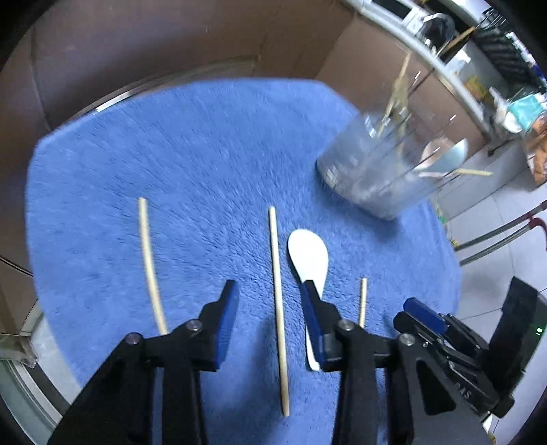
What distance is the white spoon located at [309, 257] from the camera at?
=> 19.6 centimetres
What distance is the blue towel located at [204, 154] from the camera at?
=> 20.5 centimetres
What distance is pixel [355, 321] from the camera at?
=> 19.2 centimetres
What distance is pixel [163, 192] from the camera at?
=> 17.2 centimetres
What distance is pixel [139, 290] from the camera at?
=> 13.4 centimetres
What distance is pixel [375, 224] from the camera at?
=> 26.4 centimetres
